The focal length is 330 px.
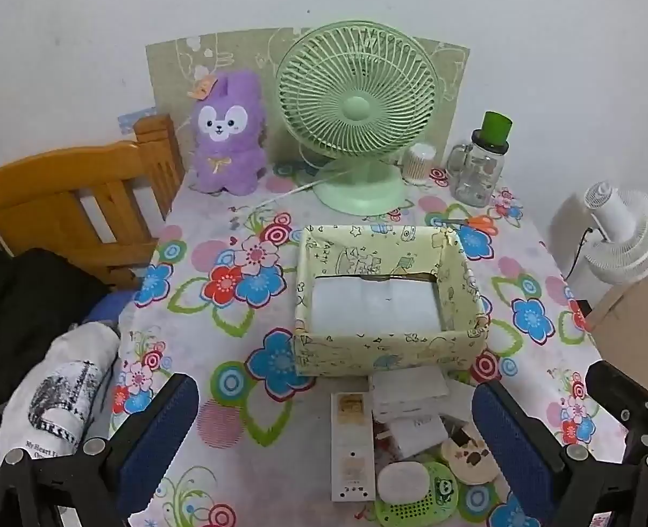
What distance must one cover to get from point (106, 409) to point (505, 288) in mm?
732

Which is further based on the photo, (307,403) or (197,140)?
(197,140)

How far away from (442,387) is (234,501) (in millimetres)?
250

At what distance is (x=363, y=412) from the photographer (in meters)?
0.323

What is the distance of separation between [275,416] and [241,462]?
0.066m

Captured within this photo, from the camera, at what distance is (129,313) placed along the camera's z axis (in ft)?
1.950

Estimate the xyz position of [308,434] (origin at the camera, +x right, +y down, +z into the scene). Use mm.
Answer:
(-18, 184, 324)

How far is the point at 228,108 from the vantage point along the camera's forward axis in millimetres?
507

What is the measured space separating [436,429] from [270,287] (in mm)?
285

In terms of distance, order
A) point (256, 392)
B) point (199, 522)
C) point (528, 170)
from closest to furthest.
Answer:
point (199, 522) → point (256, 392) → point (528, 170)

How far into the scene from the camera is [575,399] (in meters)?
0.336

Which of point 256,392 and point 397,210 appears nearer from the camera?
point 256,392

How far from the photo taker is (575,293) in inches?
46.62

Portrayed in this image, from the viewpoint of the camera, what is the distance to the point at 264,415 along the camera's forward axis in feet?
1.104

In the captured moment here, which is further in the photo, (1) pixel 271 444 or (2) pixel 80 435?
(2) pixel 80 435

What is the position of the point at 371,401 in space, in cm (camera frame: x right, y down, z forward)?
(5.0, 14.8, 32.9)

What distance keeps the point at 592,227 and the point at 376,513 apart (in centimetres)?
84.0

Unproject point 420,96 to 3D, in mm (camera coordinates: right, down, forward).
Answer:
(120, -212, 365)

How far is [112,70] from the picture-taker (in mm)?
459

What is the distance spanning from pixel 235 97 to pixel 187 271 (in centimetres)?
30.5

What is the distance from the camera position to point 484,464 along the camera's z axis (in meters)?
0.287

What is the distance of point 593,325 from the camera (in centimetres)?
115.9

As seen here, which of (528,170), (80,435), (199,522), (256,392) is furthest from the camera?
(528,170)
